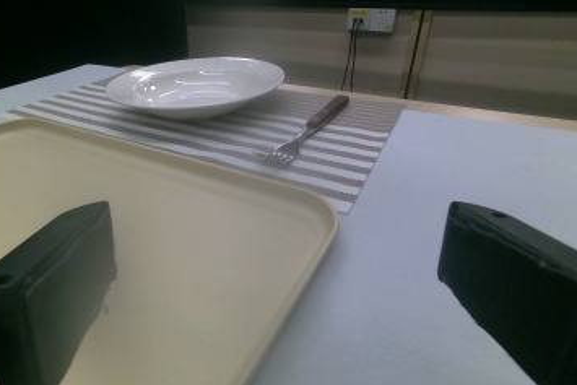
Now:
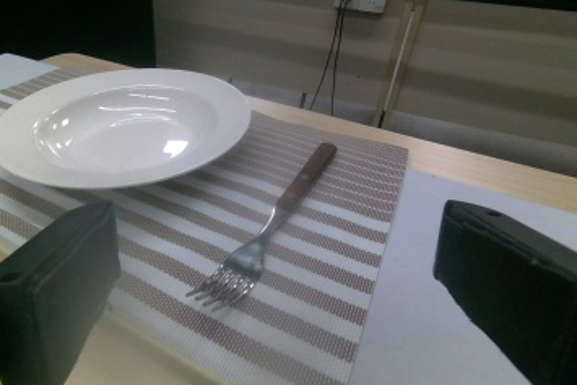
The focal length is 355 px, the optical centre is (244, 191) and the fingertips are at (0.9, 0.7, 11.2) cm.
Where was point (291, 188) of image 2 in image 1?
[316, 115]
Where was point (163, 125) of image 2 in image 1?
[221, 89]
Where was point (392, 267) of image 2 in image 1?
[389, 152]
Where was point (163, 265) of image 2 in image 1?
[229, 153]
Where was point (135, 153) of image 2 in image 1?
[203, 100]
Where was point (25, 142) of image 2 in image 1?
[129, 94]
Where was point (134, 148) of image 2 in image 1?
[201, 101]
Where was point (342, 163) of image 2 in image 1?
[353, 108]
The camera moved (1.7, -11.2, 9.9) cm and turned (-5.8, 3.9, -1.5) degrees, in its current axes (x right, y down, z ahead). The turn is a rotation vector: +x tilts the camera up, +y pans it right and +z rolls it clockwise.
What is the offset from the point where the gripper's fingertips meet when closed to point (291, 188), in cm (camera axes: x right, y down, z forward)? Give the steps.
In image 1: (316, 115)
Lens distortion: small
Without the rotation = (316, 115) rotated by (5.8, -3.9, 1.5) degrees = (295, 79)
Parallax in y = 79 - 188 = -109 px
Pixels from centre = 79 - 191 = -112 px
Depth = (focal length * move down - pixels from centre * move ahead) / parallax = (355 * (-11.2) - (-112) * 9.9) / (-109) = (-3976 - (-1108.8)) / (-109) = -2867.2 / (-109) = 26.3 cm
Right of the camera = (x - centre x) * depth / focal length = (291 - 244) * 26.3 / 355 = 3.5 cm
Down from the camera = (y - centre y) * depth / focal length = (188 - 191) * 26.3 / 355 = -0.2 cm
From the fingertips = (right, down, depth) - fingertips = (3.5, -0.2, 26.3) - (0.9, 0.7, 11.2) = (2.6, -0.9, 15.1) cm
Between the fingers? no
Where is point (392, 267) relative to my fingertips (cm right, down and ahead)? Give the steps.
In image 1: (389, 152)
Lens distortion: small
Without the rotation = (389, 152) rotated by (5.8, -3.9, 1.5) degrees = (365, 120)
Parallax in y = 120 - 267 = -147 px
Pixels from centre = 120 - 191 = -71 px
Depth = (focal length * move down - pixels from centre * move ahead) / parallax = (355 * (-11.2) - (-71) * 9.9) / (-147) = (-3976 - (-702.9)) / (-147) = -3273.1 / (-147) = 22.3 cm
Right of the camera = (x - centre x) * depth / focal length = (392 - 244) * 22.3 / 355 = 9.3 cm
Down from the camera = (y - centre y) * depth / focal length = (267 - 191) * 22.3 / 355 = 4.8 cm
From the fingertips = (right, down, depth) - fingertips = (9.3, 4.8, 22.3) - (0.9, 0.7, 11.2) = (8.4, 4.1, 11.1) cm
Between the fingers? no
